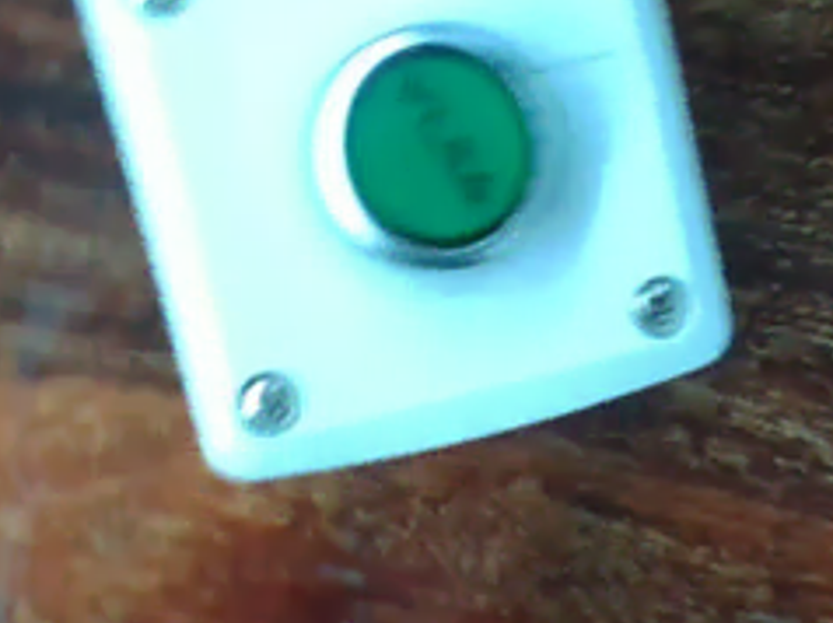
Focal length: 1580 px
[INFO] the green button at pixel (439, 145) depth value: 18.4 centimeters
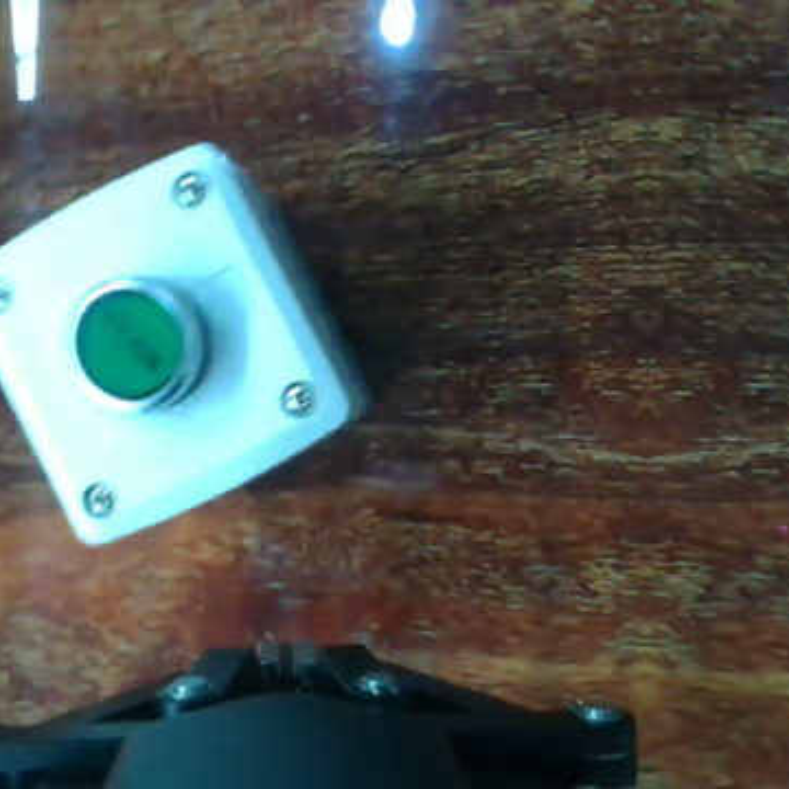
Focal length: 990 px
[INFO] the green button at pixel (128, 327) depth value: 20.9 centimeters
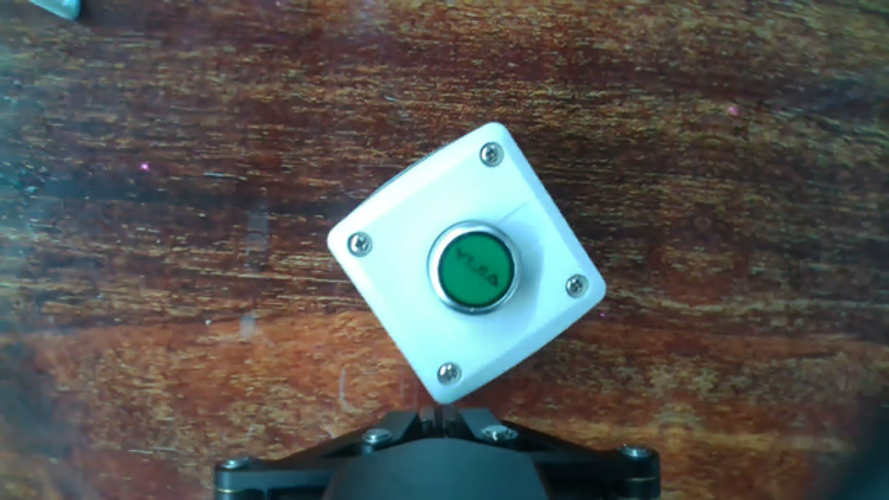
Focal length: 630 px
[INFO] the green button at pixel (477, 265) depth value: 19.4 centimeters
